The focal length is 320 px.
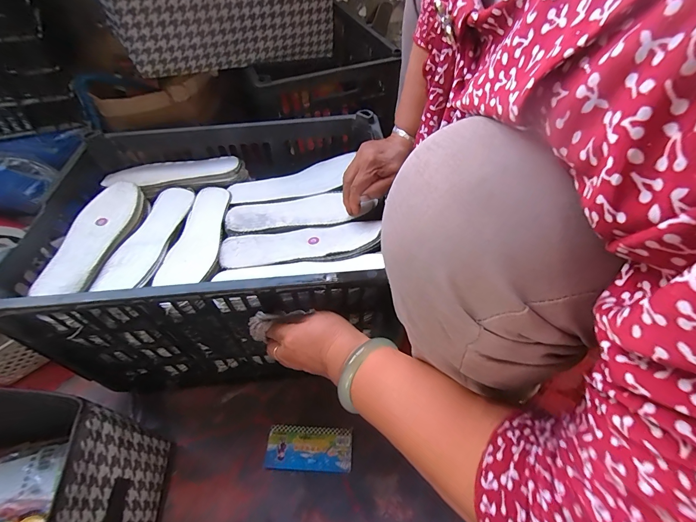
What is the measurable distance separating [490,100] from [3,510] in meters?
0.67

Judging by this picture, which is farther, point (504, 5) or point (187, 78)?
point (187, 78)

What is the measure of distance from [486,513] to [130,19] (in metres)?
0.82

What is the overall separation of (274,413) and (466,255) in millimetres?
479

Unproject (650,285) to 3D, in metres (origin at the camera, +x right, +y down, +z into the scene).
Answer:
(0.104, 0.008, 0.112)

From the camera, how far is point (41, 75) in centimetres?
51.0

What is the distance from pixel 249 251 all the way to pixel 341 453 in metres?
0.33

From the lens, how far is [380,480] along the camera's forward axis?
1.513 ft

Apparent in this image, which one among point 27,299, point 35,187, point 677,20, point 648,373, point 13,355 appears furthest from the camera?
point 35,187

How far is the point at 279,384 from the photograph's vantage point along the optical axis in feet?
1.78

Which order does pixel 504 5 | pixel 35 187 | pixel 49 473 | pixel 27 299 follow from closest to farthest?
1. pixel 504 5
2. pixel 27 299
3. pixel 49 473
4. pixel 35 187

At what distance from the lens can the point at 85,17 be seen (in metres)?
0.80

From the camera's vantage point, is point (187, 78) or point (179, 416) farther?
point (187, 78)

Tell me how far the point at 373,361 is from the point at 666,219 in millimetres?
235

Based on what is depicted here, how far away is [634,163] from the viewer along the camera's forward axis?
0.306 feet

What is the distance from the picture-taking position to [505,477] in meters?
0.19

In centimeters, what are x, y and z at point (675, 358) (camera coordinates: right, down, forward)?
(8.9, 2.7, 8.8)

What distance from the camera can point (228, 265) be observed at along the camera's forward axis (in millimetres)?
442

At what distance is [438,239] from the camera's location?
5.80 inches

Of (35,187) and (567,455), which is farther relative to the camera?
(35,187)

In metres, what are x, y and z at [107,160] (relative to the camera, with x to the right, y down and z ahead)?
(-0.408, -0.171, 0.551)

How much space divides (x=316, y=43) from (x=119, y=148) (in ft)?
1.49

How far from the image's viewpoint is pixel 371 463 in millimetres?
474
